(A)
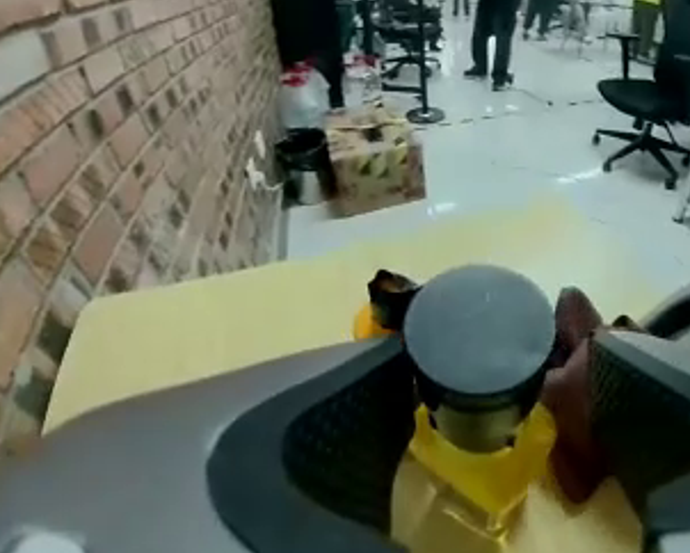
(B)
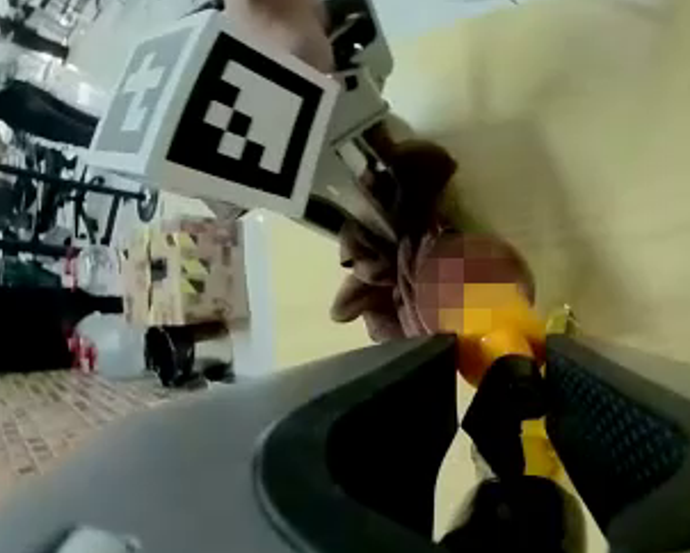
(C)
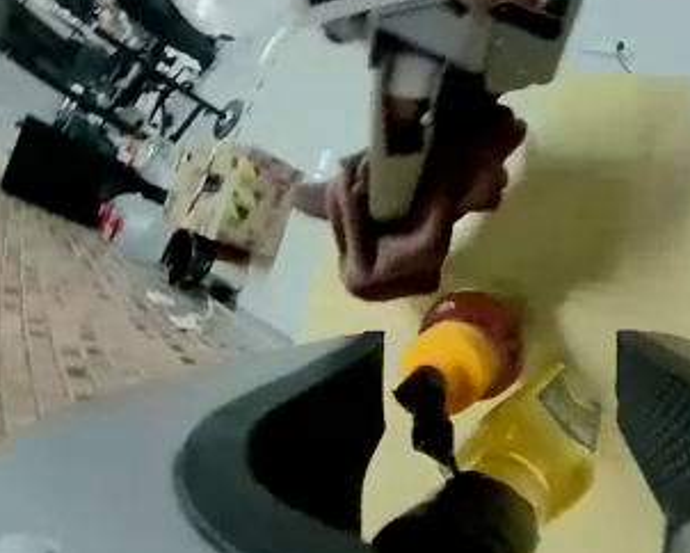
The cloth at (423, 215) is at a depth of 20.0 centimetres.
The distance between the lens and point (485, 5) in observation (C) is 12.7 centimetres.
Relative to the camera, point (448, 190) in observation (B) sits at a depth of 25.4 centimetres.
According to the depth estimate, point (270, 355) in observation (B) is 156.3 centimetres from the camera.
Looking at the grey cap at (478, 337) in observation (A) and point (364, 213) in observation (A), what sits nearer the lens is the grey cap at (478, 337) in observation (A).
